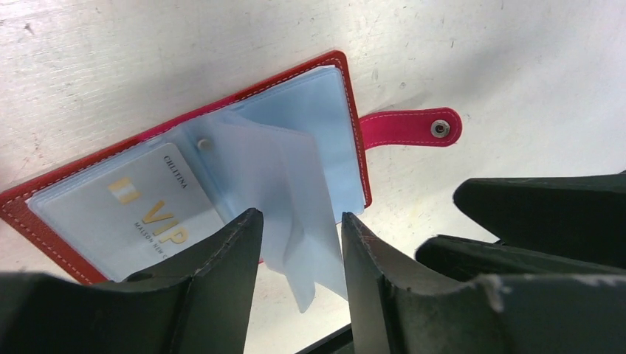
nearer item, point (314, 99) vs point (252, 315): point (314, 99)
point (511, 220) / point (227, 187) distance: 127 millimeters
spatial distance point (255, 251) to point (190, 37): 91 millimeters
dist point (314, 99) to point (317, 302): 168 millimeters
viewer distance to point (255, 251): 137 millimeters
